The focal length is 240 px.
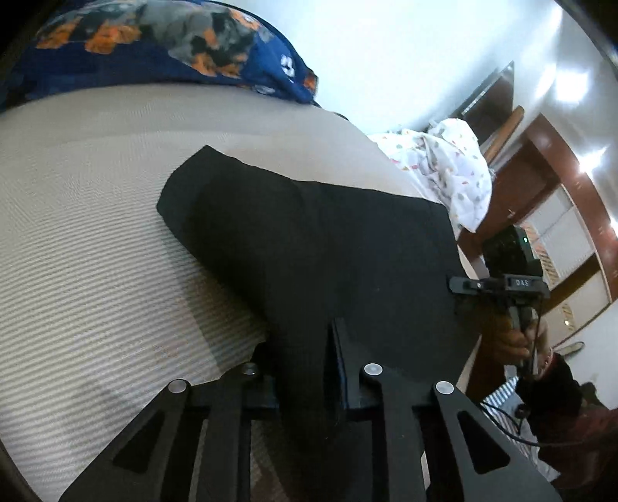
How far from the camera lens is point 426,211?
247 millimetres

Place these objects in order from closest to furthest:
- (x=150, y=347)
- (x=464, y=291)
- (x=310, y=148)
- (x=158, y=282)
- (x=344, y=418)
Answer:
(x=344, y=418)
(x=150, y=347)
(x=158, y=282)
(x=464, y=291)
(x=310, y=148)

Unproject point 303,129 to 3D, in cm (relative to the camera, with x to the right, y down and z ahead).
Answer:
(-1.1, -22.3, 36.0)

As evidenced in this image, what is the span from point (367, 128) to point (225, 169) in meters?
0.900

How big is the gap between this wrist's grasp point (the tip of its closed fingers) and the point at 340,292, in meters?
0.033

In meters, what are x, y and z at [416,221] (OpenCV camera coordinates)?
(0.112, -0.042, 0.230)

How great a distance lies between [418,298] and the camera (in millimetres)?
193

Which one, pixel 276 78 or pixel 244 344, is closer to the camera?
pixel 244 344

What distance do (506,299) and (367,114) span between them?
821 millimetres

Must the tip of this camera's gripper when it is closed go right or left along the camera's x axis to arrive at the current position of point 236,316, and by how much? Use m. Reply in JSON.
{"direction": "left", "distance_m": 0.042}

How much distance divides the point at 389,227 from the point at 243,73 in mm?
368

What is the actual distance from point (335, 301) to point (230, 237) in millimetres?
74

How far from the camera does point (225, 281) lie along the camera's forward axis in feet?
0.437

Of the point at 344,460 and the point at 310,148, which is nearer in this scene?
the point at 344,460

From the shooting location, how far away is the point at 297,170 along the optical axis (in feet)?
0.866

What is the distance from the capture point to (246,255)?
122 millimetres

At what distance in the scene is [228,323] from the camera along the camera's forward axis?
0.408 ft

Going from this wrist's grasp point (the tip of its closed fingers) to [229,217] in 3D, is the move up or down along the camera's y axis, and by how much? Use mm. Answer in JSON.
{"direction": "up", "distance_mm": 59}

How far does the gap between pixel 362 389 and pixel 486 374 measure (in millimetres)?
290

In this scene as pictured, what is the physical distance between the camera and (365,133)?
87.2cm

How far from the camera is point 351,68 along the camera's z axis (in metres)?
0.545

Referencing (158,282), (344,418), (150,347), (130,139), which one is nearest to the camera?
(344,418)

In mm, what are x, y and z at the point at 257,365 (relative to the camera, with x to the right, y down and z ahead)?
(-19, 38, 79)

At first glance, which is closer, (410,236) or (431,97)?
(410,236)

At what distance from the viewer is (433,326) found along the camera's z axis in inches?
7.27

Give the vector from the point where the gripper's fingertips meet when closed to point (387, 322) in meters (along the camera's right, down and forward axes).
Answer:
(0.058, 0.010, 0.035)
